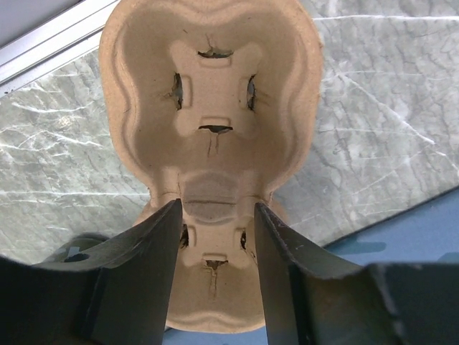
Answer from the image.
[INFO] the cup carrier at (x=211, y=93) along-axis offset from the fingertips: 6.0cm
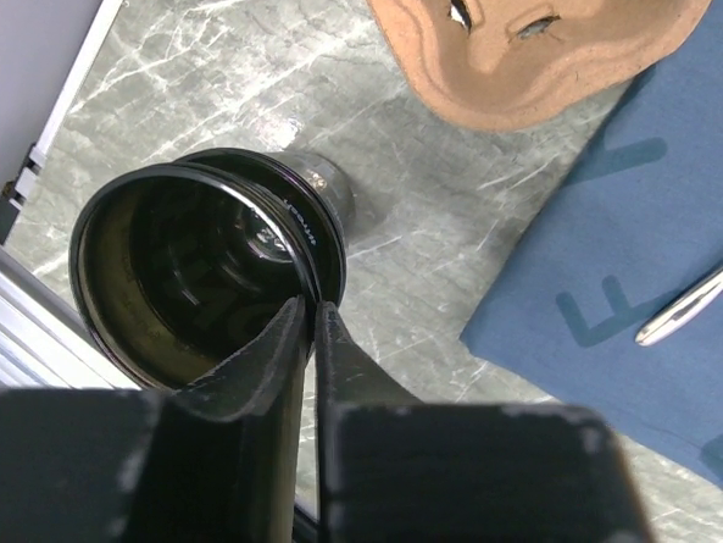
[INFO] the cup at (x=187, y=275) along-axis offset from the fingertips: 3.4cm
